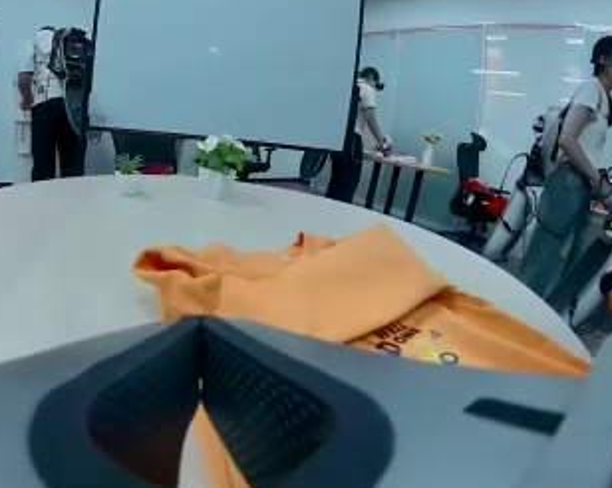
<question>is the surface at <344, 356> nearer to camera compared to the surface at <310, 141>
(Y/N)</question>
<answer>Y</answer>
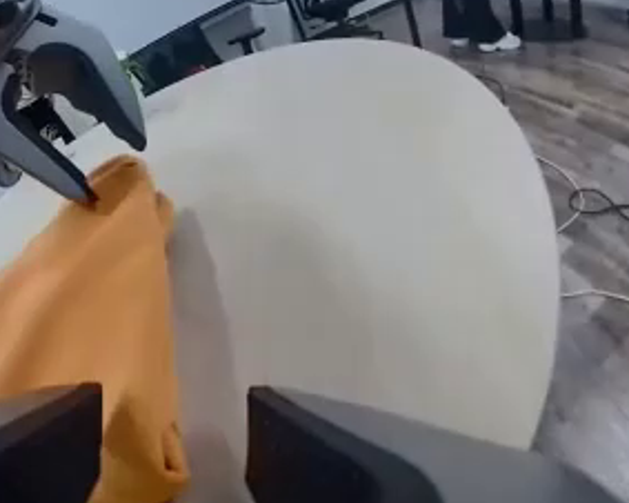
<question>is the surface at <210, 497> nearer to camera compared to the surface at <376, 165>
(Y/N)</question>
<answer>Y</answer>
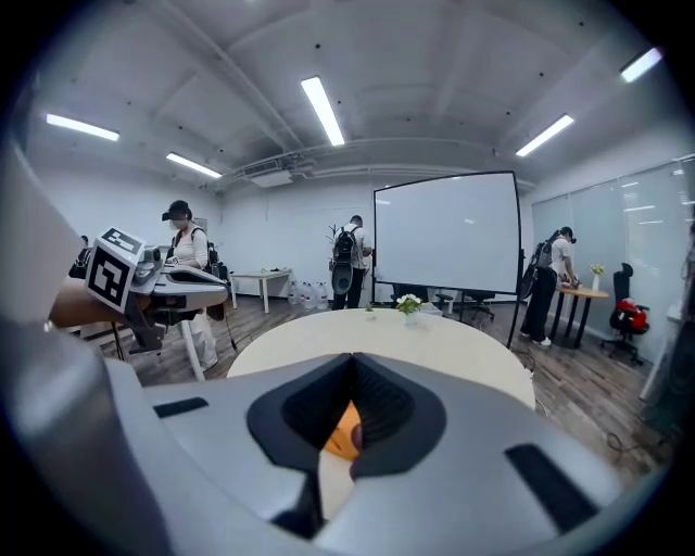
<question>is the surface at <434, 206> nearer to camera compared to the surface at <312, 189>
(Y/N)</question>
<answer>Y</answer>
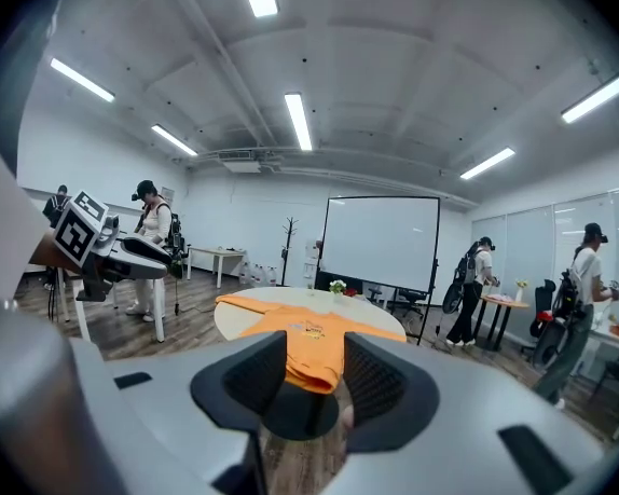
<question>is the surface at <429, 263> nearer to camera compared to the surface at <217, 216>
(Y/N)</question>
<answer>Y</answer>
